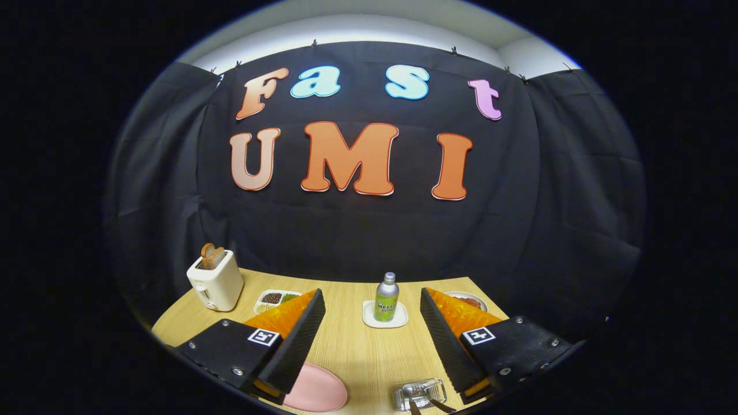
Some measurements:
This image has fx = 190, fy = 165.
- From this vantage point, how far off is the wooden table at (346, 346) (mm)? Format: JSON
- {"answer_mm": 384}
- How far away from the viewer does the small white coaster at (386, 324) sit (mm)? Format: JSON
- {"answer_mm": 477}
- Camera-to-point at (232, 180) range (mm)? Format: JSON
- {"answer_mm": 705}
- what is distance of the point at (274, 263) to the camera
I need it in mm. Format: JSON
- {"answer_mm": 820}
- How far is the point at (323, 194) from where the picture was taken (mm)? Format: JSON
- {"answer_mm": 727}
